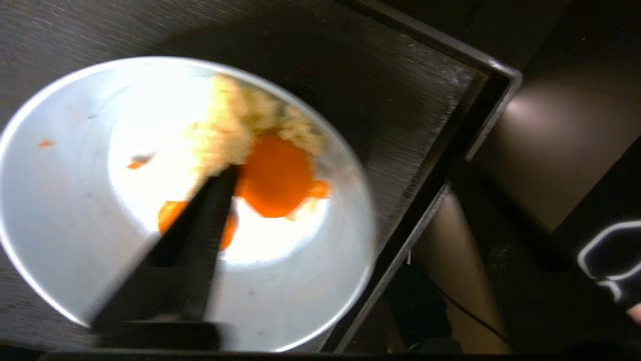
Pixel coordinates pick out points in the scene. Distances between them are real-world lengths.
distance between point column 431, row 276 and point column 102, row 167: 6.9 inches.
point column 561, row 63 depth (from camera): 5.6 inches.
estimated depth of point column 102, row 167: 5.2 inches.
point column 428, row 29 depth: 5.0 inches.
